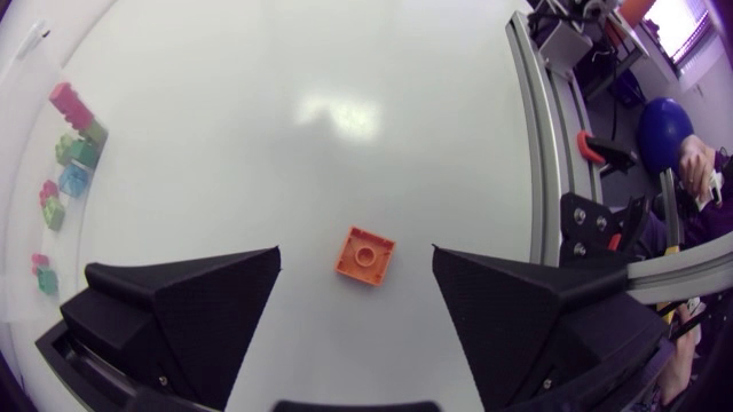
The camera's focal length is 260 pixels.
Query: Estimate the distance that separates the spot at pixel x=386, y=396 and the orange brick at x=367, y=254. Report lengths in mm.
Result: Estimated: 119 mm.
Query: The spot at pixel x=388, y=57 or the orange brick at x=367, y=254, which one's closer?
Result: Closer: the orange brick at x=367, y=254
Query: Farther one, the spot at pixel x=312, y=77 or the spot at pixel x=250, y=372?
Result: The spot at pixel x=312, y=77 is the more distant one.
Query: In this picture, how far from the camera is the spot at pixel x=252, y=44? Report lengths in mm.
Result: 239 mm or so.
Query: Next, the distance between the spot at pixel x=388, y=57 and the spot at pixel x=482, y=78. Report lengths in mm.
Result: Around 108 mm.
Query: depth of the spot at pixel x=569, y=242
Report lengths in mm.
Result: I'd say 152 mm.
